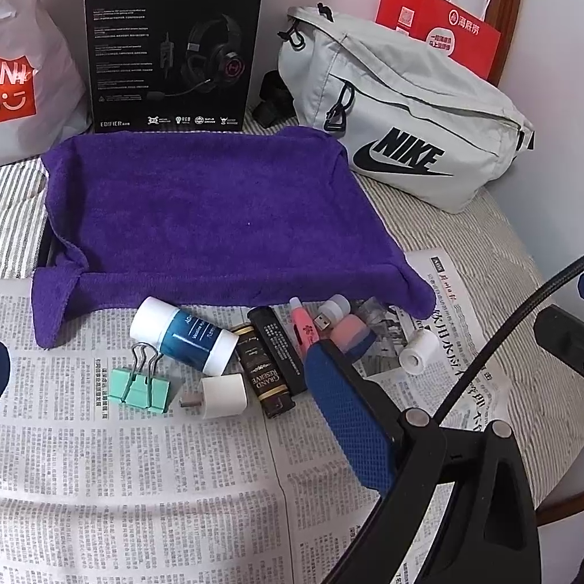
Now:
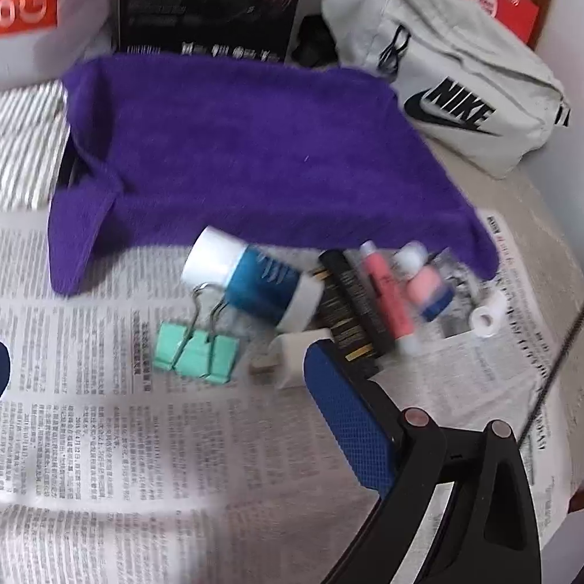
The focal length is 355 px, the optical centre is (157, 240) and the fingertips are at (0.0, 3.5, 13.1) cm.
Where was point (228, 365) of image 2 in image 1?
[164, 400]
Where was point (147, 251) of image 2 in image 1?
[107, 313]
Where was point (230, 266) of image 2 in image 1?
[164, 327]
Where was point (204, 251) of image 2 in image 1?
[146, 316]
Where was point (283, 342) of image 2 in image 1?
[203, 384]
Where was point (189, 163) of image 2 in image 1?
[146, 236]
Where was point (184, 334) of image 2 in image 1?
[129, 378]
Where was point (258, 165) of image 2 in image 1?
[205, 234]
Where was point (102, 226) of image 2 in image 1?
[70, 297]
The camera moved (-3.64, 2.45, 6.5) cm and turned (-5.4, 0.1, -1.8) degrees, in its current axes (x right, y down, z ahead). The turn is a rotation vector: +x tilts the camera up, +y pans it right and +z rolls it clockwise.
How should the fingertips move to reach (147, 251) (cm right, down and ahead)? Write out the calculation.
In image 1: (107, 313)
Lens distortion: small
With the camera's turn undone = (107, 313) rotated by (5.4, -0.1, 1.8) degrees = (105, 277)
Disparity in x = 105 − 147 = -42 px
Pixels from centre = 105 − 157 = -52 px
Depth = (focal length × move right − pixels from centre × move ahead) ÷ disparity = (355 × (-3.64) − (-52) × 6.5) ÷ (-42) = (-1292.2 − (-338)) ÷ (-42) = -954.2 ÷ (-42) = 22.7 cm
Right of the camera = (x − centre x) × depth ÷ focal length = (147 − 157) × 22.7 ÷ 355 = -0.6 cm
Down from the camera = (y − centre y) × depth ÷ focal length = (251 − 240) × 22.7 ÷ 355 = 0.7 cm
From the fingertips = (right, down, depth) − fingertips = (-0.6, 0.7, 22.7) − (0.0, 3.5, 13.1) = (-0.6, -2.8, 9.6) cm
Would the fingertips close on that exact spot? no
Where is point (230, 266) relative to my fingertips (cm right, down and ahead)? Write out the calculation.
In image 1: (164, 327)
Lens distortion: small
With the camera's turn undone = (164, 327) rotated by (5.4, -0.1, 1.8) degrees = (161, 292)
Disparity in x = 161 − 230 = -69 px
Pixels from centre = 161 − 157 = 4 px
Depth = (focal length × move right − pixels from centre × move ahead) ÷ disparity = (355 × (-3.64) − 4 × 6.5) ÷ (-69) = (-1292.2 − 26) ÷ (-69) = -1318.2 ÷ (-69) = 19.1 cm
Right of the camera = (x − centre x) × depth ÷ focal length = (230 − 157) × 19.1 ÷ 355 = 3.9 cm
Down from the camera = (y − centre y) × depth ÷ focal length = (266 − 240) × 19.1 ÷ 355 = 1.4 cm
From the fingertips = (right, down, depth) − fingertips = (3.9, 1.4, 19.1) − (0.0, 3.5, 13.1) = (3.9, -2.1, 6.0) cm
Would the fingertips close on that exact spot? no
